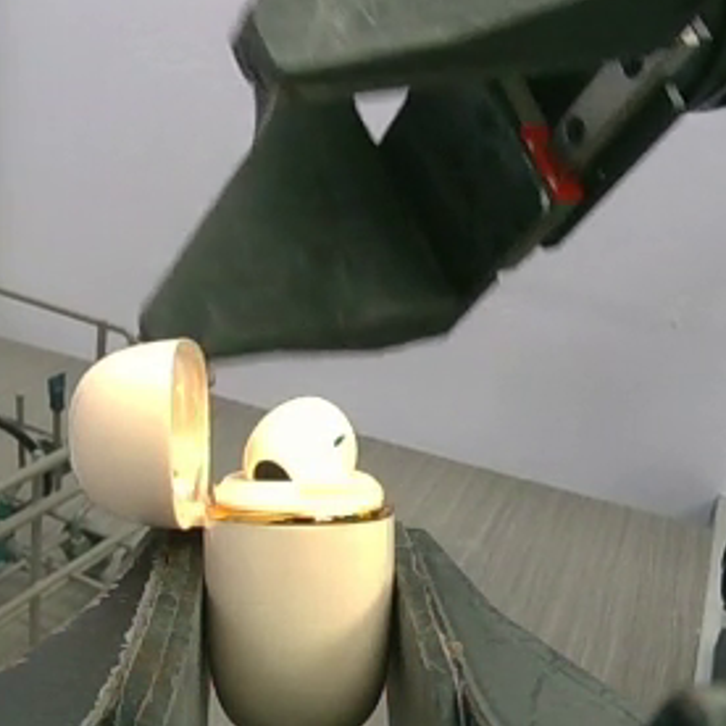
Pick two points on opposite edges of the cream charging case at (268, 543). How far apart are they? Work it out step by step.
Physical size ≈ 4.9 cm
Endpoints: (141, 346), (373, 707)
Apparent size = √((373 − 141)² + (707 − 346)²) = 429 px
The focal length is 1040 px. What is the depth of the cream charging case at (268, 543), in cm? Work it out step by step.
Distance from the camera = focal length × physical size ÷ apparent size = 1040 × 4.9 ÷ 429 = 11.9 cm
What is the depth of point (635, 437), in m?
0.815
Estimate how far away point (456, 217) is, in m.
0.238
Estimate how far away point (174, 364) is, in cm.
11.6
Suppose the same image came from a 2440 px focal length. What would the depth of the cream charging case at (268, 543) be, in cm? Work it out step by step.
Distance from the camera = focal length × physical size ÷ apparent size = 2440 × 4.9 ÷ 429 = 27.9 cm
